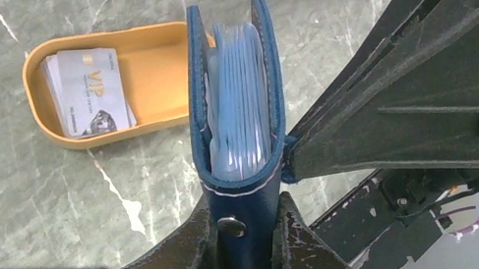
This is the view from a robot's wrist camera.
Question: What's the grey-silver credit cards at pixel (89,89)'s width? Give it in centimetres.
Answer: It measures about 6.2 centimetres.

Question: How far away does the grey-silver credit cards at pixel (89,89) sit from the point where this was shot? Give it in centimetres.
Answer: About 40.8 centimetres from the camera.

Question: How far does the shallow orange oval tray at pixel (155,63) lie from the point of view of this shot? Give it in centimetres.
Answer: The shallow orange oval tray at pixel (155,63) sits about 46.6 centimetres away.

